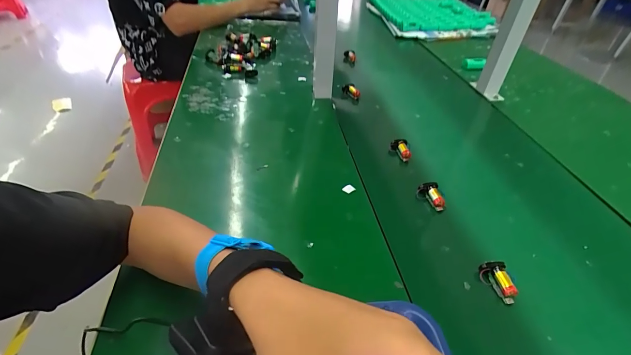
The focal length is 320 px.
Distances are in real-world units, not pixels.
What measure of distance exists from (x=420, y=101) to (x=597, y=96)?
448 millimetres

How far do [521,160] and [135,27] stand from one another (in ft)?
4.114

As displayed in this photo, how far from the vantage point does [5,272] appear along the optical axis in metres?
0.204

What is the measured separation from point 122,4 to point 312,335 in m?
1.266

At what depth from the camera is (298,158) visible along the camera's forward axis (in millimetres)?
587

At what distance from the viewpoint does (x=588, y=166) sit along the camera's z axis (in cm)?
58.4

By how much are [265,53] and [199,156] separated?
0.468 metres

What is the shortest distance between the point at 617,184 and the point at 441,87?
19.17 inches

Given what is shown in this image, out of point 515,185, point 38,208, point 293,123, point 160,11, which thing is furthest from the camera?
point 160,11

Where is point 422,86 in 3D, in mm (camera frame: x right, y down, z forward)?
(326, -277, 975)

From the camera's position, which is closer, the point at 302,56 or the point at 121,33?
the point at 302,56

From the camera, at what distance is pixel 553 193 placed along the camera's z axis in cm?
54.2

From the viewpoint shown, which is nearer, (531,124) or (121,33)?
(531,124)

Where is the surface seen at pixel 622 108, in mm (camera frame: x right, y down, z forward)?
(759, -172, 792)

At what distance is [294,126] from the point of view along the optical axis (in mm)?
659

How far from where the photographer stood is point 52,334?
1.265ft

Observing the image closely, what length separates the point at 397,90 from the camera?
0.957m

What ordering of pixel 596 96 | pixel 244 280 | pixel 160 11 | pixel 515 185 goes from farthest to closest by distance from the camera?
1. pixel 160 11
2. pixel 596 96
3. pixel 515 185
4. pixel 244 280

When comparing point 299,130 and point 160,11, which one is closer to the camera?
point 299,130

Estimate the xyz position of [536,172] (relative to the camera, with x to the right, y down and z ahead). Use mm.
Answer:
(406, -8, 589)

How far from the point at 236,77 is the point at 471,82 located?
62.6cm

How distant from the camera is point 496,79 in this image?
0.805 m

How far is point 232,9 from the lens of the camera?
108.2 cm
